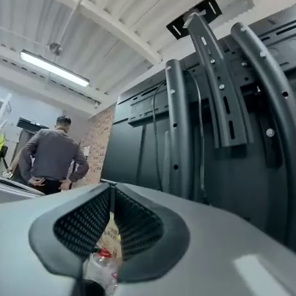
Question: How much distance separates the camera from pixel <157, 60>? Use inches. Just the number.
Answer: 60.5

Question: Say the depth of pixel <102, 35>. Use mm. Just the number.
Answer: 1238

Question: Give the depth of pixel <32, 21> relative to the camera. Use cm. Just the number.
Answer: 74.5

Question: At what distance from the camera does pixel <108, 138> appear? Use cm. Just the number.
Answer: 202.4

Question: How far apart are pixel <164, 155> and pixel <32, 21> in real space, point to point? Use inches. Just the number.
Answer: 90.4

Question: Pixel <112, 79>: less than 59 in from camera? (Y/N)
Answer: N

